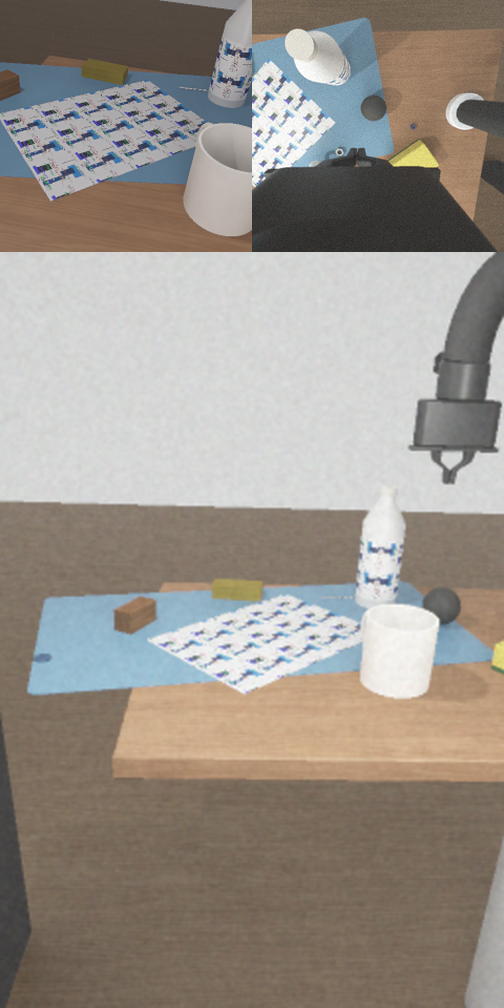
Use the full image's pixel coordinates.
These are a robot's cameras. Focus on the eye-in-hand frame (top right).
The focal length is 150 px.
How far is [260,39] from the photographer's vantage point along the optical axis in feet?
1.041

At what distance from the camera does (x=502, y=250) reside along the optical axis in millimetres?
1749

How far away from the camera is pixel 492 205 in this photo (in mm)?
1589

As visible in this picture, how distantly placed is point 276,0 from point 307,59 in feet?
4.471

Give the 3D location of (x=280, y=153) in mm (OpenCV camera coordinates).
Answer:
(-262, 74, 381)

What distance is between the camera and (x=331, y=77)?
217 millimetres

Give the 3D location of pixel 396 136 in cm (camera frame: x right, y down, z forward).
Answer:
(5.0, 2.7, 39.7)

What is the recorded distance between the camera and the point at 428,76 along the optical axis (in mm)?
368

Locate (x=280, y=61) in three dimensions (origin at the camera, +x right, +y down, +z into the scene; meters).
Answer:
(-0.226, -0.149, 0.331)

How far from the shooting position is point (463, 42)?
14.03 inches

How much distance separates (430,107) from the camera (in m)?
0.386

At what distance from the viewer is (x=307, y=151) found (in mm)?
386

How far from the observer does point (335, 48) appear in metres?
0.201

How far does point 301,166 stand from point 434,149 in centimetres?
36.6

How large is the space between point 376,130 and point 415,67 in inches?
7.15

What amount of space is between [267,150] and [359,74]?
12.40 inches
